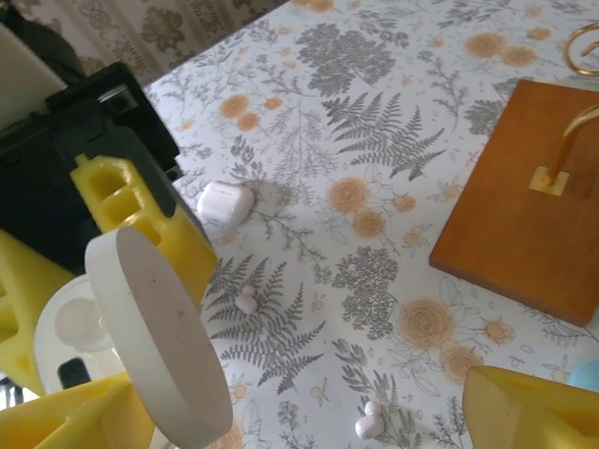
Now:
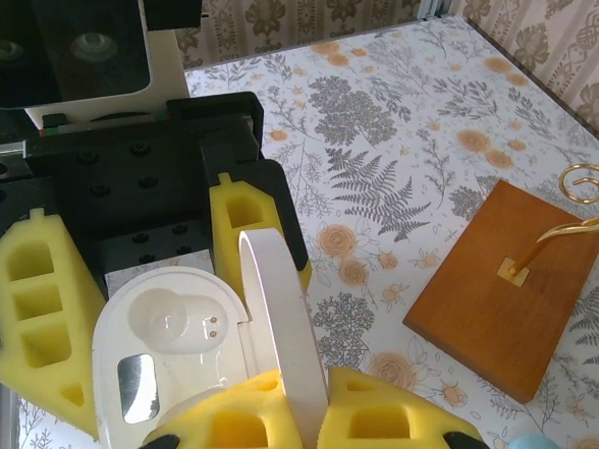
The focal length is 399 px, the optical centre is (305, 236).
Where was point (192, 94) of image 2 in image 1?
[185, 87]
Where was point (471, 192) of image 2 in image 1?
[489, 104]
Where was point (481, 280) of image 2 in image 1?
[511, 199]
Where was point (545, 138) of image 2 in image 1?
[575, 15]
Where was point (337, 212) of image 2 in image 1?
[344, 165]
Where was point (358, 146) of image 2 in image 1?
[355, 90]
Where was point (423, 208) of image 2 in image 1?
[436, 136]
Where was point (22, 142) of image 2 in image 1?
out of view
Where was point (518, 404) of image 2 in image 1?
[577, 328]
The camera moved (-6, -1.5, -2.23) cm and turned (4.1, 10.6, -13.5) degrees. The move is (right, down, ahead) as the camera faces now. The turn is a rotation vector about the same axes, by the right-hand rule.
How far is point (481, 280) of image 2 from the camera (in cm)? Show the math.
In image 1: (511, 199)
Lens distortion: small
Corrected for the turn = (511, 199) rotated by (-4.1, -10.6, 13.5) degrees = (425, 266)
Parallax in x = 425 - 481 = -56 px
Pixels from centre = 425 - 305 = 120 px
Depth = (focal length · move right - pixels from centre · move ahead) / parallax = (399 · (-6) - 120 · (-2.23)) / (-56) = (-2394 - (-267.6)) / (-56) = -2126.4 / (-56) = 38.0 cm
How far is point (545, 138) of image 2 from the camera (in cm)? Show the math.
In image 1: (575, 15)
Lens distortion: small
Corrected for the turn = (575, 15) rotated by (-4.1, -10.6, 13.5) degrees = (507, 122)
Parallax in x = 507 - 545 = -38 px
Pixels from centre = 507 - 305 = 202 px
Depth = (focal length · move right - pixels from centre · move ahead) / parallax = (399 · (-6) - 202 · (-2.23)) / (-38) = (-2394 - (-450.46)) / (-38) = -1943.54 / (-38) = 51.1 cm
